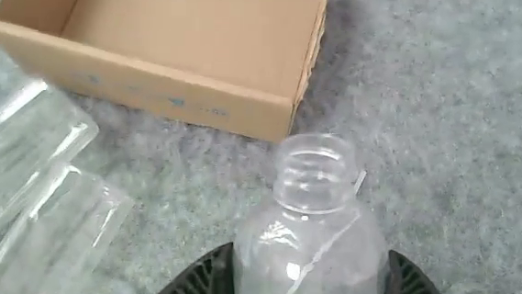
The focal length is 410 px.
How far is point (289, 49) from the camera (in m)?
0.269
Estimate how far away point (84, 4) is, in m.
0.269
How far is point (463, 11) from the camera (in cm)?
28.8
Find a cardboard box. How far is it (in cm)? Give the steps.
Pixel: (179, 86)
Opposite edges: (13, 56), (316, 56)
Span in pixels = 316 - 13 = 303 px
Physical span ≈ 16.0 cm
Distance from the camera = focal length * physical span / span in pixels = 410 * 16.0 / 303 = 21.7 cm
